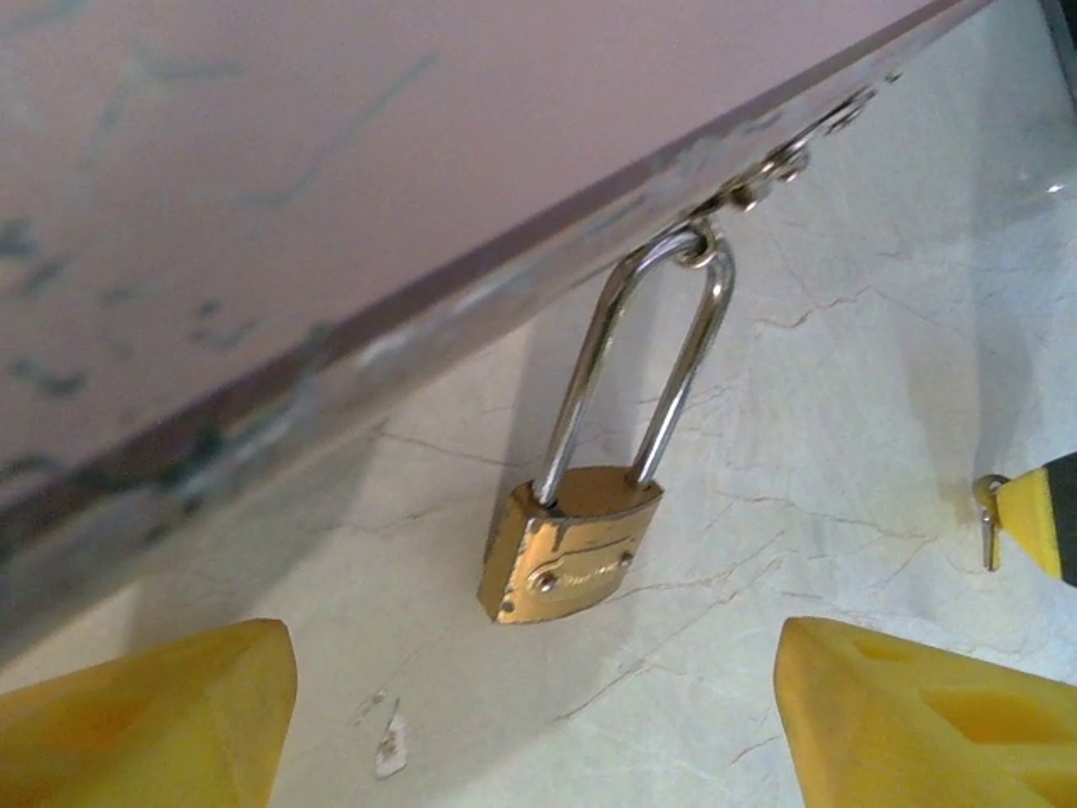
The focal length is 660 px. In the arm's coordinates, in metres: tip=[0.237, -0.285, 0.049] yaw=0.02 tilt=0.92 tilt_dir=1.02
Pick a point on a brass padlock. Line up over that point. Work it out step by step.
Brass padlock: pixel (562, 547)
Where the gripper would land: (435, 644)
Gap right in the picture ≈ 0.011 m
Gap up in the picture ≈ 0.016 m
Picture right, in the arm's axes = (cos(yaw), sin(yaw)) = (cos(0.02), sin(0.02)) = (1.000, 0.020)
Picture up, in the arm's axes = (-sin(yaw), cos(yaw)) = (-0.020, 1.000)
Move = gap right × picture right + gap up × picture up = 0.011 × (1.000, 0.020) + 0.016 × (-0.020, 1.000) = (0.011, 0.016) m
Goal = tip + move = (0.237, -0.285) + (0.011, 0.016) = (0.248, -0.269) m
Length of the move = √(0.011² + 0.016²) = 0.019 m
Already lined up (within 0.02 m)? 0.019 < 0.02, so yes
